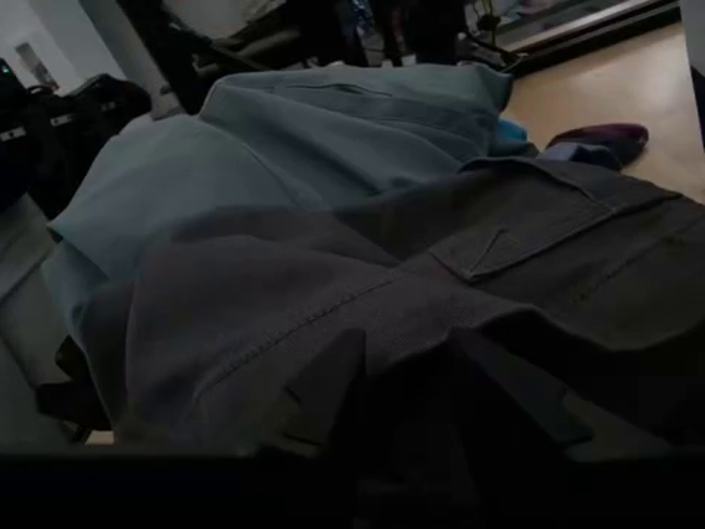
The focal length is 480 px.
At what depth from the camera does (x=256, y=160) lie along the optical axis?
0.271 metres

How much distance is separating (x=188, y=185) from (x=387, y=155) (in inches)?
4.51

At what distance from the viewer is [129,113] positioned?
2.747ft

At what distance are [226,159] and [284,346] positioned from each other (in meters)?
0.183

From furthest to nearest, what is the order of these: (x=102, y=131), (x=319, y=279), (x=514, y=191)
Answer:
(x=102, y=131) > (x=514, y=191) > (x=319, y=279)

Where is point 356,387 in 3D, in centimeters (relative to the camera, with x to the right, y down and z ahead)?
(0.1, 2.2, 8.4)

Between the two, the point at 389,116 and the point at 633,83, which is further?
the point at 633,83

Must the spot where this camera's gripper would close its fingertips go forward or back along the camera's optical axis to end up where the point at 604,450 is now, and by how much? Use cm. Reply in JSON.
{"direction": "back", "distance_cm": 5.3}

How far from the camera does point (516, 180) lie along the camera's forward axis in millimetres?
188

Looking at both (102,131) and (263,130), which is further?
(102,131)

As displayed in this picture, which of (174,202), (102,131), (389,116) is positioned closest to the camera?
(174,202)

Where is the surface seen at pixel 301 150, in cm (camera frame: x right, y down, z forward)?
(-3.0, -6.7, 28.1)

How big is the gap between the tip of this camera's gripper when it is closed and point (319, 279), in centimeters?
3.7

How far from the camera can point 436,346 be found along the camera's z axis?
0.346 ft

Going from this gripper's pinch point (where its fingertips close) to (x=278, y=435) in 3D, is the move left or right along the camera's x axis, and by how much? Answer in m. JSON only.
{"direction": "left", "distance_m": 0.022}

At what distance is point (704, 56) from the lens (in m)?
0.282

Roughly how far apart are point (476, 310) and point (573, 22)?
0.812 m

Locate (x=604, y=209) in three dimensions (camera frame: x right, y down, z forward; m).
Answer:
(0.083, -0.018, 0.154)

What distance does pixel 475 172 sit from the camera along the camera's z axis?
0.655 feet

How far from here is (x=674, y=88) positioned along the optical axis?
48.2cm

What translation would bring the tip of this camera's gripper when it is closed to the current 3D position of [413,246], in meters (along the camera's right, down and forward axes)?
(0.010, -0.026, 0.071)

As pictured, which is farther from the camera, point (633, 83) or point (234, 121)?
point (633, 83)

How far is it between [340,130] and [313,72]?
0.056m

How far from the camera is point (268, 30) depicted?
113.6 cm

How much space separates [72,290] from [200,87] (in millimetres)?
558

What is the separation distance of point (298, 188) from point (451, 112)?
0.372 ft

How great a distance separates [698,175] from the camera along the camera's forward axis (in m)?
0.357
